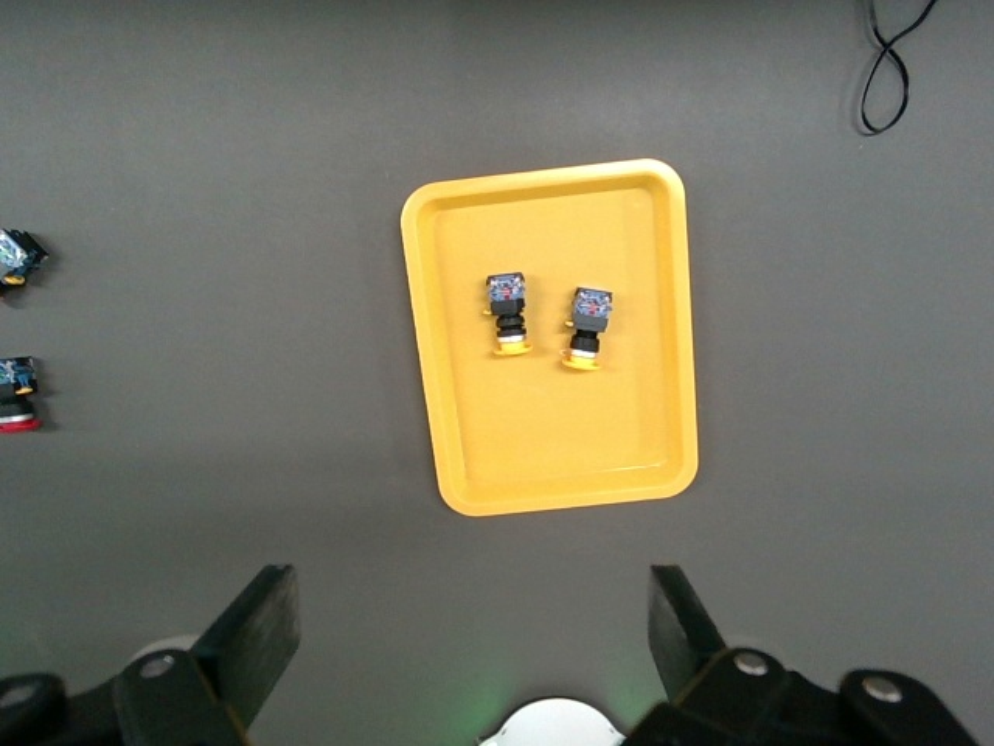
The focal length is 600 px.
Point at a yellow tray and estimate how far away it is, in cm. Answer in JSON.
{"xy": [533, 434], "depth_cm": 63.2}
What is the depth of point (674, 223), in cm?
56.5
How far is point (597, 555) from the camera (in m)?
0.661
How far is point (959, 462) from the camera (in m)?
0.628
